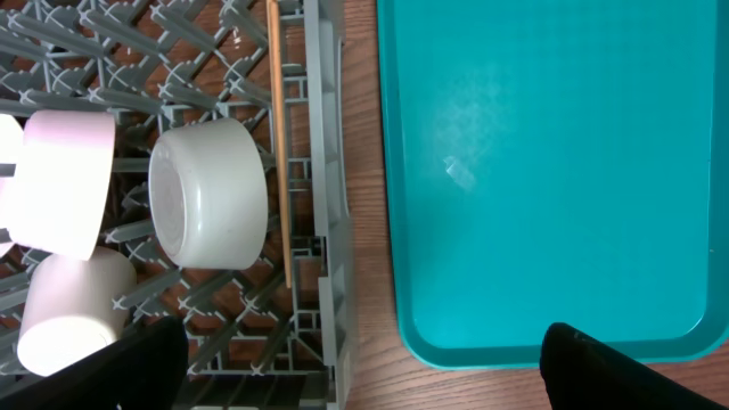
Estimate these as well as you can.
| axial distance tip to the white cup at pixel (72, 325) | 123 millimeters |
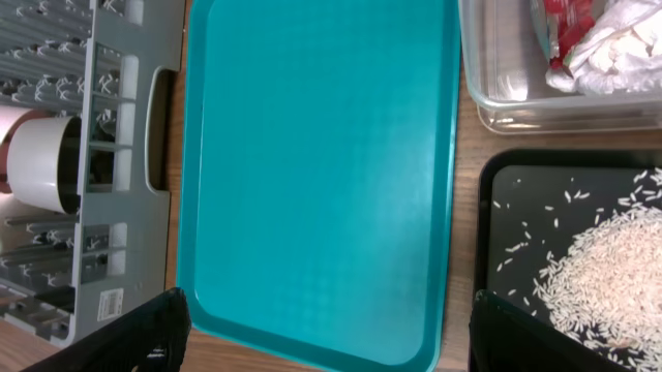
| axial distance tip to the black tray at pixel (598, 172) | 156 millimeters |
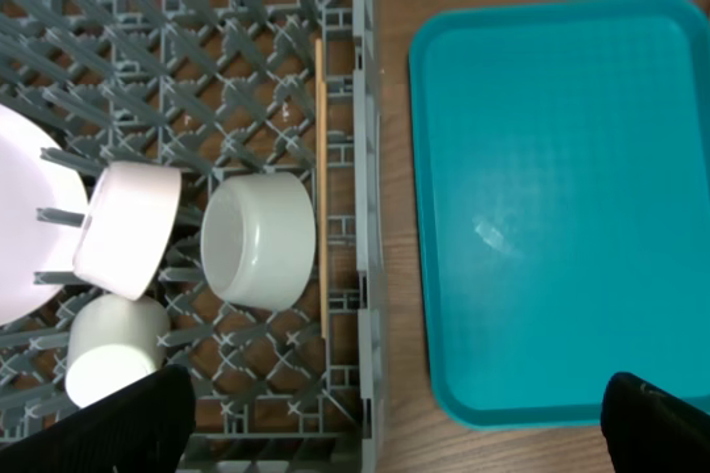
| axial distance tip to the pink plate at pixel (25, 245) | 242 millimeters |
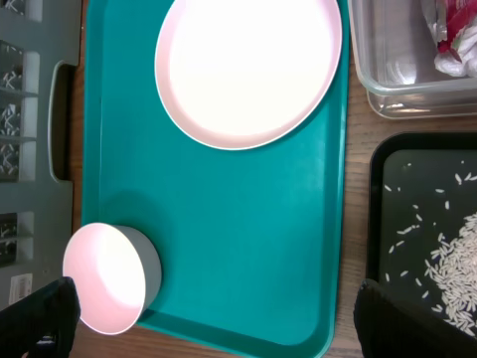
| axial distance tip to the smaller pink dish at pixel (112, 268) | 236 millimeters |
